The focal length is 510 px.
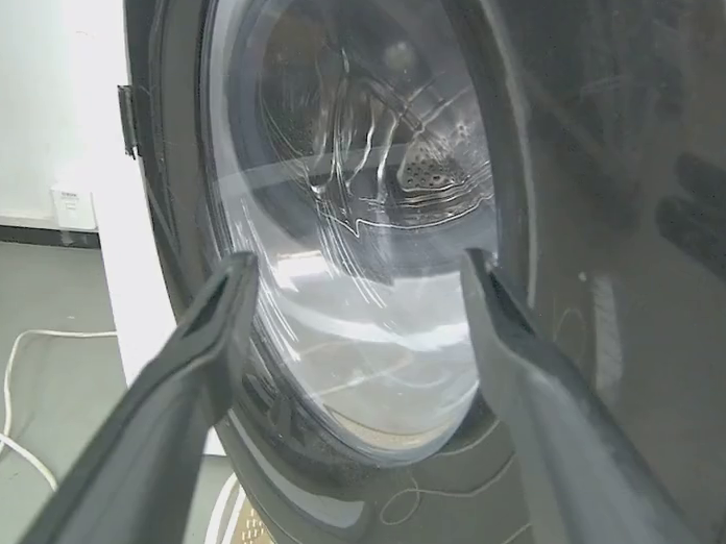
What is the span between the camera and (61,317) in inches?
38.21

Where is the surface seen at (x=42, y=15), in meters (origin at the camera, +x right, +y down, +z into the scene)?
(-0.623, -0.497, 0.947)

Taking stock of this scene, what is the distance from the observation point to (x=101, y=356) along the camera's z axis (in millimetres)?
876

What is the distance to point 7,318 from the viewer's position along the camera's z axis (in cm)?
96.1

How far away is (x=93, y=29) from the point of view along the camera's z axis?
41.9 centimetres

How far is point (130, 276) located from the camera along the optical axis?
545 millimetres

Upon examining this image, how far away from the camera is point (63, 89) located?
3.329 feet

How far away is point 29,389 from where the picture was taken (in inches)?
31.86

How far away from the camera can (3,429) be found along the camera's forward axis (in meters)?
0.74

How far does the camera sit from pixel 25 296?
102.1 centimetres
